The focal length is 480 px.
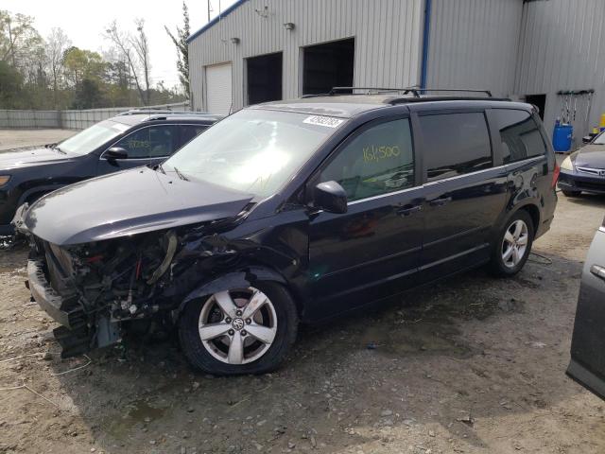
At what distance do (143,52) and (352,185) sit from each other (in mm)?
61550

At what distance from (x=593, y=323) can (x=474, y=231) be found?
2015 mm

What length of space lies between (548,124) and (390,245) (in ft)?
47.7

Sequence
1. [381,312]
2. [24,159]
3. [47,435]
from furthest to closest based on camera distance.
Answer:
1. [24,159]
2. [381,312]
3. [47,435]

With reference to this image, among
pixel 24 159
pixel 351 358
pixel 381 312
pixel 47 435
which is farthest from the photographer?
pixel 24 159

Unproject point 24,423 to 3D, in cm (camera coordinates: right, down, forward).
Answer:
(-157, 111, 273)

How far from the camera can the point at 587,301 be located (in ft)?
7.94

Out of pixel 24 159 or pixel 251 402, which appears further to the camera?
pixel 24 159

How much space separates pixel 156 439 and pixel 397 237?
2.12m

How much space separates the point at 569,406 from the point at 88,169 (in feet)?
18.3

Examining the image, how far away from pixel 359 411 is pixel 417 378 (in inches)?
22.2

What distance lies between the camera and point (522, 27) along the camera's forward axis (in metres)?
14.8

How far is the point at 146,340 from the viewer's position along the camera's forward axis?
302 cm

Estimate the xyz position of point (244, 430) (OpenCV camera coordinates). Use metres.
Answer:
(-0.32, 1.13, 2.68)

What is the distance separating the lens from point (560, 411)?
2.92 metres

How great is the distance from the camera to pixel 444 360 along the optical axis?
3.46 m

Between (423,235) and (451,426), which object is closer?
(451,426)

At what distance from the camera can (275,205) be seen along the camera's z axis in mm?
3082

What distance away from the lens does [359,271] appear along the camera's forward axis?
3.49 m

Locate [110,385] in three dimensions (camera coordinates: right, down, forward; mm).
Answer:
(-1221, 1005, 3066)

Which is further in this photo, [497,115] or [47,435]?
[497,115]

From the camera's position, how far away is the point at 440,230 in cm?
399

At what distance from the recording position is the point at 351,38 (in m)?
13.5
